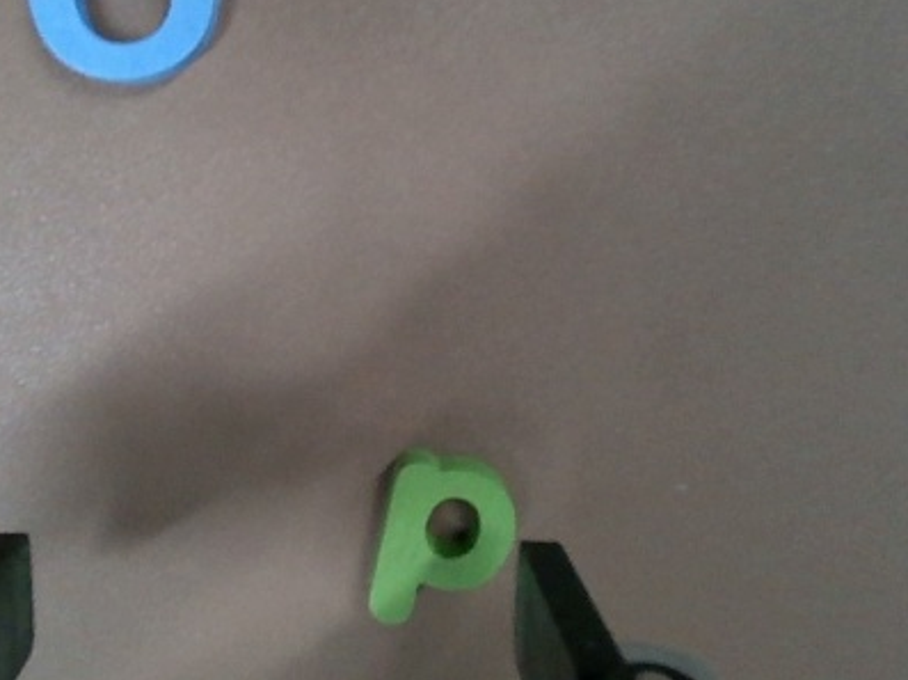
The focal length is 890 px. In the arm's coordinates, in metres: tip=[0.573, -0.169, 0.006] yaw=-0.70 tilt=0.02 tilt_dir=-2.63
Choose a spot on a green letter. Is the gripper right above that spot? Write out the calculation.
Green letter: at (417, 562)
Spot straight below the gripper: (277, 561)
Offset right in the image ≈ 0.027 m
Offset up in the image ≈ 0.004 m
Image right, in the arm's axes = (cos(yaw), sin(yaw)) = (cos(-0.70), sin(-0.70)) = (0.765, -0.644)
Image up, in the arm's axes = (-sin(yaw), cos(yaw)) = (0.644, 0.765)
Move = offset right × image right + offset up × image up = 0.027 × (0.765, -0.644) + 0.004 × (0.644, 0.765) = (0.023, -0.014) m
Target = tip + move = (0.573, -0.169) + (0.023, -0.014) = (0.596, -0.183) m
Length of the move = √(0.023² + (-0.014)²) = 0.027 m
Lined up (within 0.02 m)? 0.027 ≥ 0.02, so no
